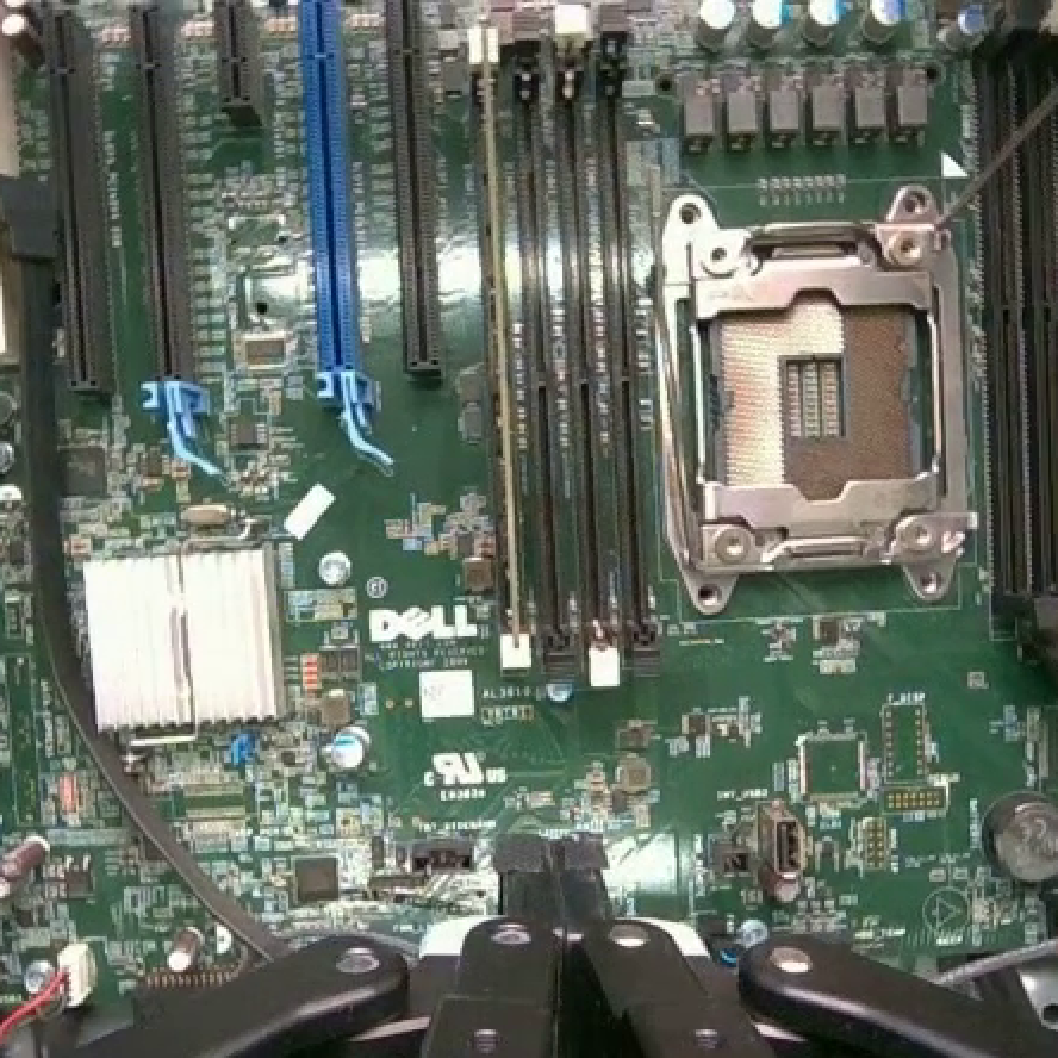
Treating the picture as a map oriented with north at the top, which is further south: the processor socket or the silver heatsink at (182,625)?
A: the silver heatsink
B: the processor socket
A
Suppose a toss meant for the processor socket hit the silver heatsink instead. Did it go wide to the right or left of the target, as seen by the camera?
A: left
B: right
A
Going sideways from the left border of the picture to the silver heatsink, would the path cross the processor socket's horizontal position?
A: yes
B: no
B
Trimming the image from the bottom edge upward, which of the processor socket or the silver heatsink stays visible longer?
A: the processor socket
B: the silver heatsink
A
